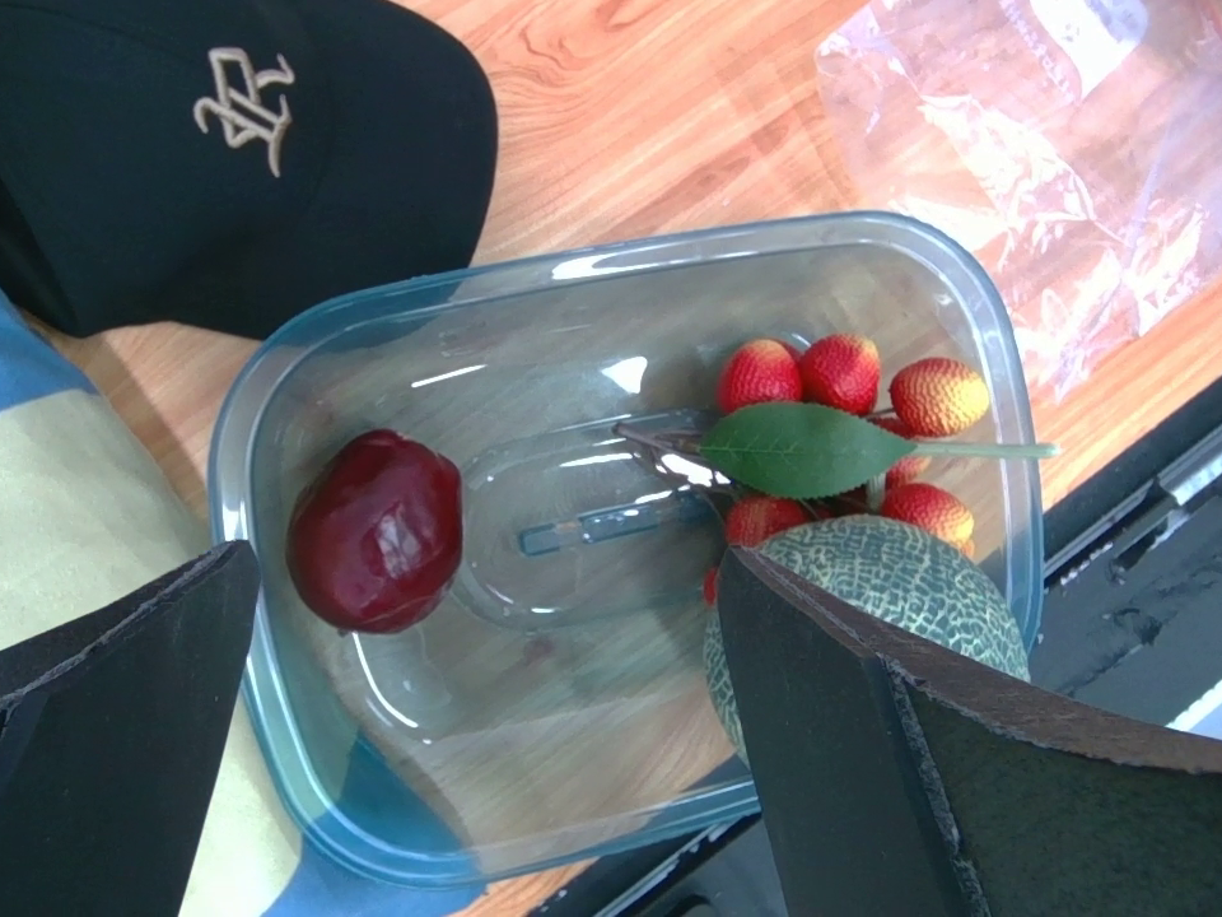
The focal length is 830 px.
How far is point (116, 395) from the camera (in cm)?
38.0
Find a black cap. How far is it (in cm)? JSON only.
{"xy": [201, 153], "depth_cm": 30.8}
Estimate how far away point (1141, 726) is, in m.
0.075
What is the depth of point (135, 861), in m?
0.100
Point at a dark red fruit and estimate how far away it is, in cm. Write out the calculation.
Location: (377, 530)
Edges: (329, 623), (425, 446)
Size in the image = √((425 − 329)² + (623 − 446)²) = 201 px
Actual size ≈ 8.4 cm
Distance = focal length × actual size / size in the image = 830 × 8.4 / 201 = 34.7 cm
